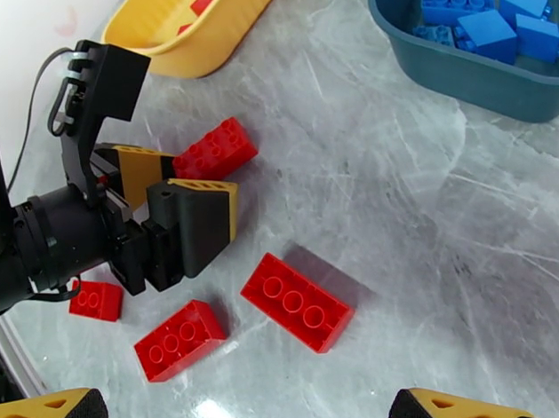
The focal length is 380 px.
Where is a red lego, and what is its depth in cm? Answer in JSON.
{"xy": [275, 287], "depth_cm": 22.9}
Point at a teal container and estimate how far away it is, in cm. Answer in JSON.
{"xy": [530, 91], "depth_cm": 15.3}
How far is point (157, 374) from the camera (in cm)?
24.6
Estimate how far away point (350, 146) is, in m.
0.253
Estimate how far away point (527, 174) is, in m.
0.186
